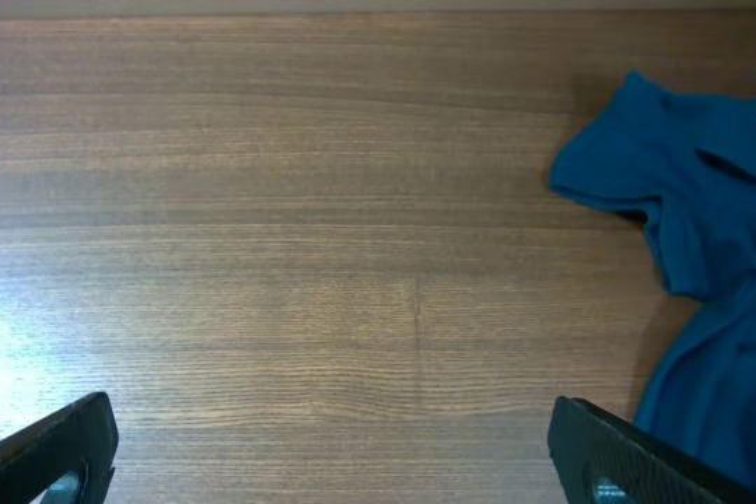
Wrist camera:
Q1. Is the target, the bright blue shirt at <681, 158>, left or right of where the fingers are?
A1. Right.

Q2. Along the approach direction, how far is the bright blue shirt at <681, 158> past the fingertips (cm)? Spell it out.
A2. Thirty centimetres.

